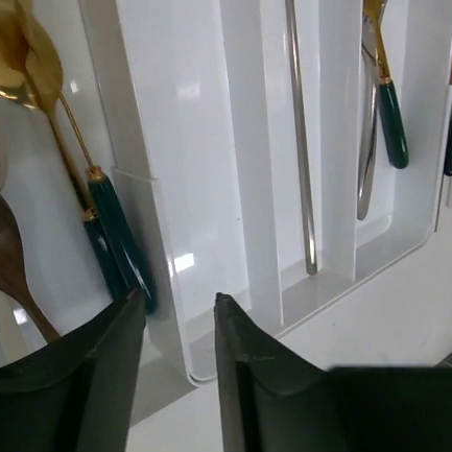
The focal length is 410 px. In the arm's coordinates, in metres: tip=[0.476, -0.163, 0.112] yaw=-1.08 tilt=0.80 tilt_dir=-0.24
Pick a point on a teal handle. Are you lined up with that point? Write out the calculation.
Teal handle: pixel (132, 263)
Where the gripper would land if lowered vertically: (93, 245)
Offset right in the picture: about 0.015 m
Offset up in the picture: about -0.009 m
Picture right, in the arm's axes = (cos(yaw), sin(yaw)) = (cos(-1.08), sin(-1.08)) = (0.471, -0.882)
Picture up, in the arm's axes = (-sin(yaw), cos(yaw)) = (0.882, 0.471)
Move = offset right * picture right + offset up * picture up = 0.015 * (0.471, -0.882) + (-0.009) * (0.882, 0.471) = (-0.001, -0.017) m
Target = tip + move = (0.476, -0.163) + (-0.001, -0.017) = (0.475, -0.180) m
Length of the move = sqrt((-0.001)^2 + (-0.017)^2) = 0.017 m
Lined up (within 0.02 m)? 0.017 < 0.02, so yes
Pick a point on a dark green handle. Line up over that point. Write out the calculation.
Dark green handle: pixel (388, 106)
Where the gripper would land if lowered vertically: (93, 245)
Offset right in the picture: about 0.245 m
Offset up in the picture: about 0.073 m
Picture right, in the arm's axes = (cos(yaw), sin(yaw)) = (cos(-1.08), sin(-1.08)) = (0.471, -0.882)
Picture up, in the arm's axes = (-sin(yaw), cos(yaw)) = (0.882, 0.471)
Move = offset right * picture right + offset up * picture up = 0.245 * (0.471, -0.882) + 0.073 * (0.882, 0.471) = (0.180, -0.182) m
Target = tip + move = (0.476, -0.163) + (0.180, -0.182) = (0.656, -0.345) m
Length of the move = sqrt(0.180^2 + (-0.182)^2) = 0.256 m
Lined up already (within 0.02 m)? 0.256 >= 0.02, so no
